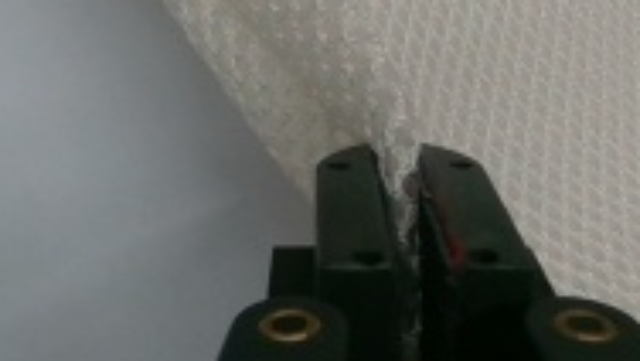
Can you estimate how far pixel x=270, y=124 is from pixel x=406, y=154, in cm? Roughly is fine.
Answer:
3cm
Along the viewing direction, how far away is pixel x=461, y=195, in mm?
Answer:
94mm
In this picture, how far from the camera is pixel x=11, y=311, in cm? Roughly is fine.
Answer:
13cm
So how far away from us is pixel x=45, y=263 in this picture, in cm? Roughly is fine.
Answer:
13cm
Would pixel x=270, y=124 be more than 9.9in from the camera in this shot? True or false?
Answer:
false
